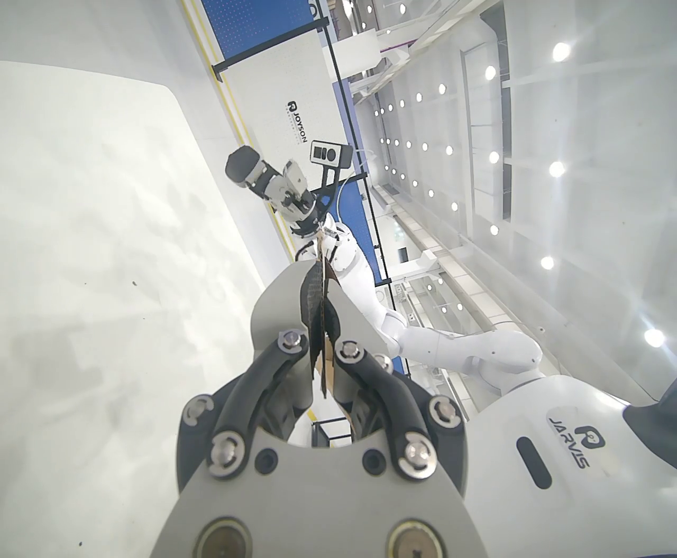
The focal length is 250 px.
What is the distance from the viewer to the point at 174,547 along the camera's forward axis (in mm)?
43

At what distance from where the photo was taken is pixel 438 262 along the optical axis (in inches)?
251.45

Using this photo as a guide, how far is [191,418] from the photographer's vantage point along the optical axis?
0.070m

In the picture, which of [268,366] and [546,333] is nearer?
[268,366]

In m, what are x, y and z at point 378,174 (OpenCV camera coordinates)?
(1.645, -3.242, 7.423)

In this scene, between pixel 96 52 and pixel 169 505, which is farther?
pixel 96 52

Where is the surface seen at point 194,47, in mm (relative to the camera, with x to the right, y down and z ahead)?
(-1106, -2025, 2021)

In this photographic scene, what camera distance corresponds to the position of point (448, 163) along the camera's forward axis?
546.7 cm

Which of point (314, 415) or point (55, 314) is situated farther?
point (314, 415)

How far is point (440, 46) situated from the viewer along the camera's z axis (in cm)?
442.1

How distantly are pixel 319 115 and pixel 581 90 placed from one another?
3056 millimetres

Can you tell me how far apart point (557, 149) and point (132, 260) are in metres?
4.687

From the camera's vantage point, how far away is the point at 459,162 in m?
5.090

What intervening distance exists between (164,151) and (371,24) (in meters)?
6.314

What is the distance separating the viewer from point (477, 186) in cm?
484.5

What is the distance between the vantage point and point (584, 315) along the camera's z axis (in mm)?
3508

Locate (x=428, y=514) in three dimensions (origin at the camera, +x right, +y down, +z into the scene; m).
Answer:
(0.021, 0.047, 0.048)

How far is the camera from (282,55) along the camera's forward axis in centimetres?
224.8

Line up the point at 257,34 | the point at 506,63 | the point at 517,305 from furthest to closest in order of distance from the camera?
the point at 517,305, the point at 506,63, the point at 257,34

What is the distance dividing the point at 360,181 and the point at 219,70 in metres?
1.875

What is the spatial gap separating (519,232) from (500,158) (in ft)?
4.248

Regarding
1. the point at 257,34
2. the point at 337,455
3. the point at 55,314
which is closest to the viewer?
the point at 337,455

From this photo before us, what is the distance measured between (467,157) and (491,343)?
220.13 inches
